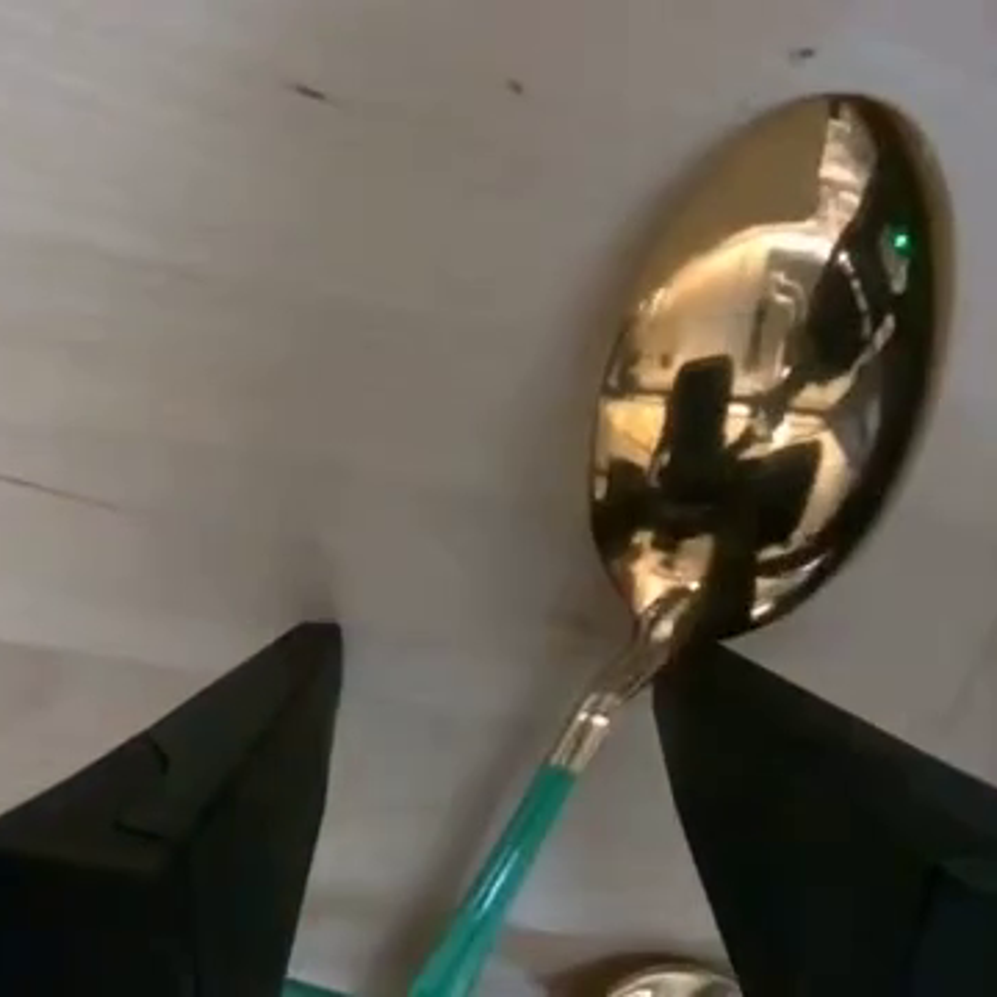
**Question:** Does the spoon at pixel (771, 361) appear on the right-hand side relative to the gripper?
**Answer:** Yep.

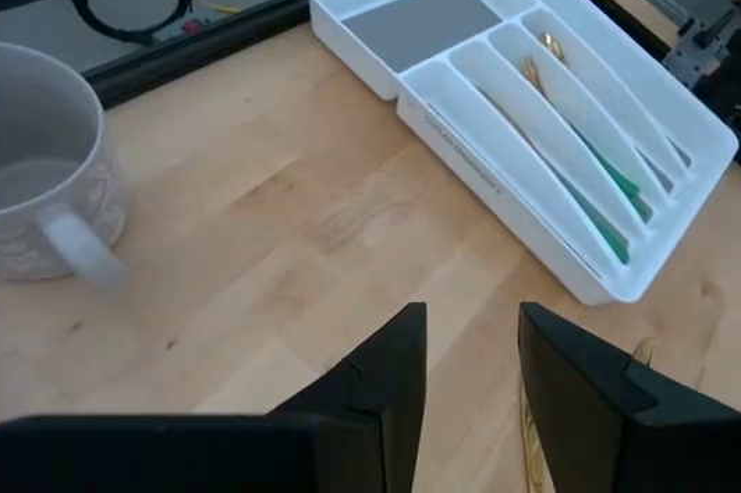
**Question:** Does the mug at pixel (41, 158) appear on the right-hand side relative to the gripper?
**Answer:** Nope.

